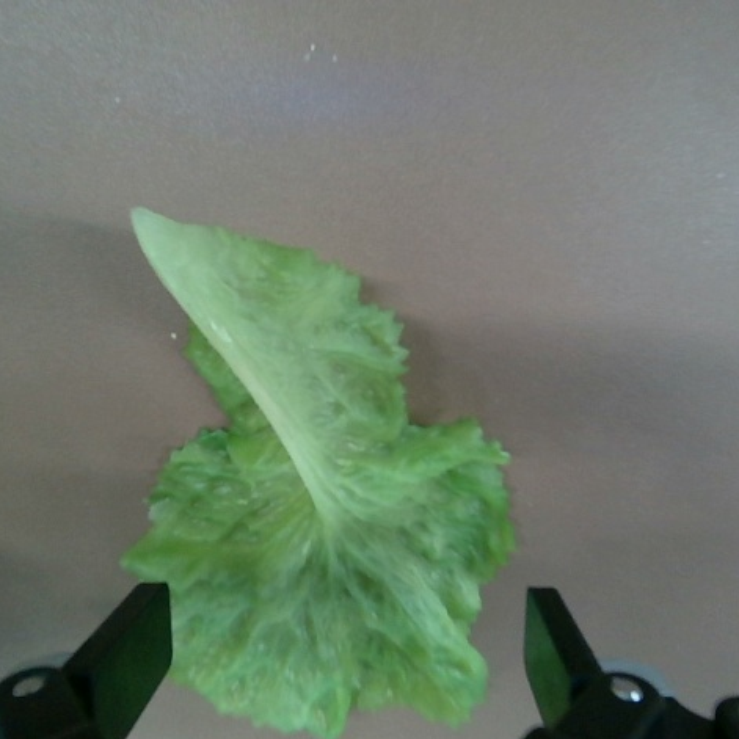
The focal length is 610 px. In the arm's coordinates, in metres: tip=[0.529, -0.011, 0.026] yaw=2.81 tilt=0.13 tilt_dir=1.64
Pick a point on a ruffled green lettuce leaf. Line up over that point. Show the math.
Ruffled green lettuce leaf: pixel (319, 534)
Where the gripper would land: (353, 569)
Offset right in the image ≈ -0.010 m
Offset up in the image ≈ 0.014 m
Image right, in the arm's axes = (cos(yaw), sin(yaw)) = (cos(2.81), sin(2.81)) = (-0.946, 0.326)
Image up, in the arm's axes = (-sin(yaw), cos(yaw)) = (-0.326, -0.946)
Move = offset right · image right + offset up · image up = -0.010 · (-0.946, 0.326) + 0.014 · (-0.326, -0.946) = (0.005, -0.017) m
Goal = tip + move = (0.529, -0.011) + (0.005, -0.017) = (0.534, -0.028) m
Distance to move = √(0.005² + (-0.017)²) = 0.018 m
Lined up to begin with (within 0.02 m)? 0.018 < 0.02, so yes
